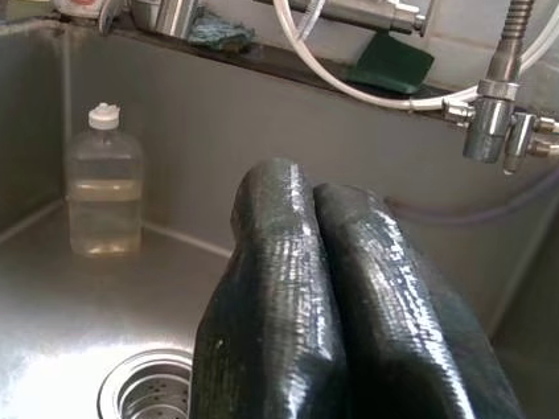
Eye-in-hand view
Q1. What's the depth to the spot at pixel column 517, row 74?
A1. 0.332 metres.

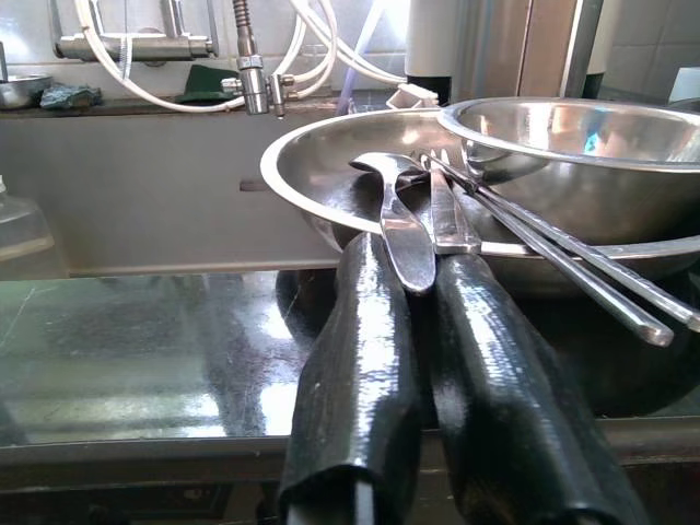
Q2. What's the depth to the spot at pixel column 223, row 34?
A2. 0.540 metres.

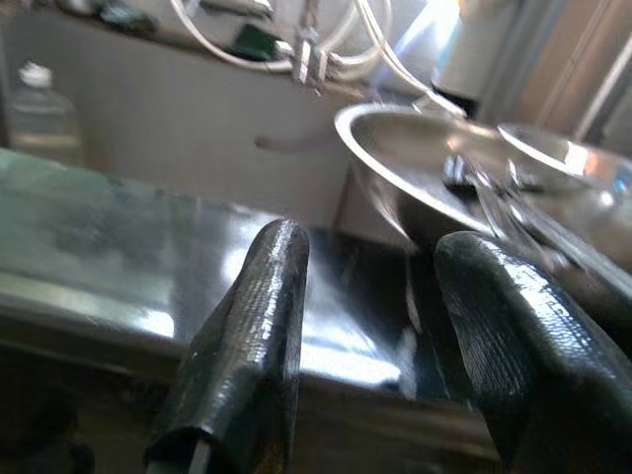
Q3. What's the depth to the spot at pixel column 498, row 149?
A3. 0.253 metres.

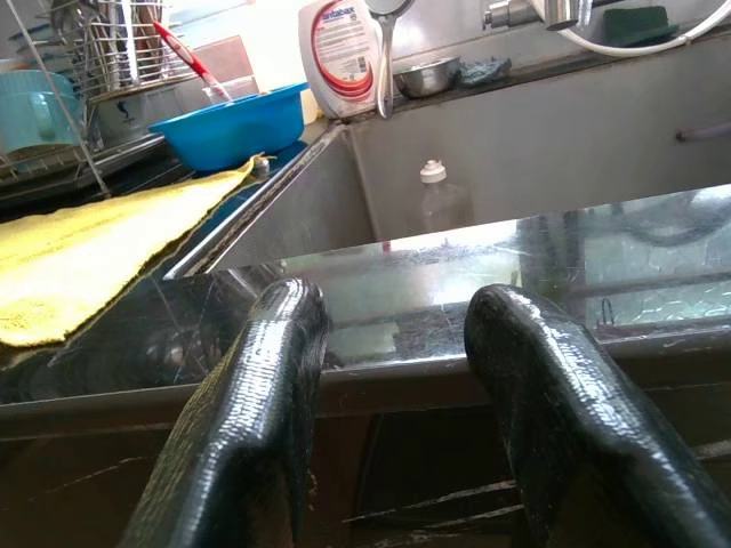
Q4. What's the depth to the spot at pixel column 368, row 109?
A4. 0.564 metres.

